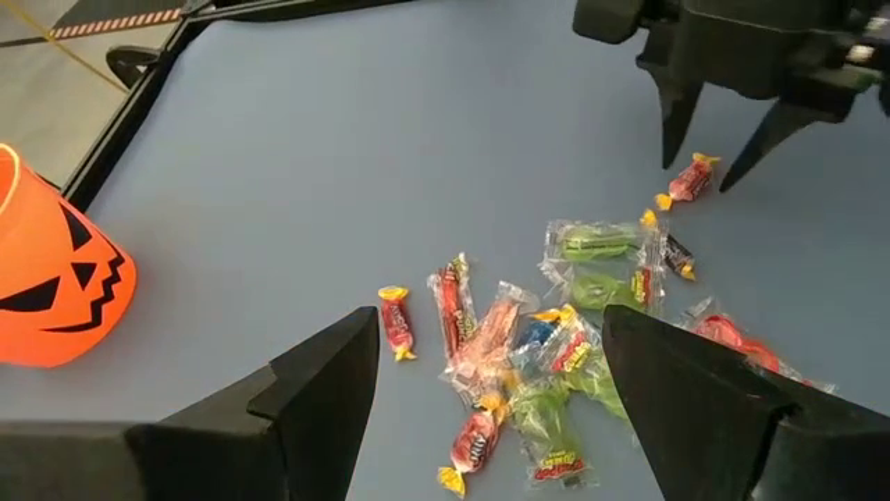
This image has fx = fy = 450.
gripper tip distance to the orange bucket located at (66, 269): 34 cm.
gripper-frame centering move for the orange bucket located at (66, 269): 28 cm to the left, 6 cm down.
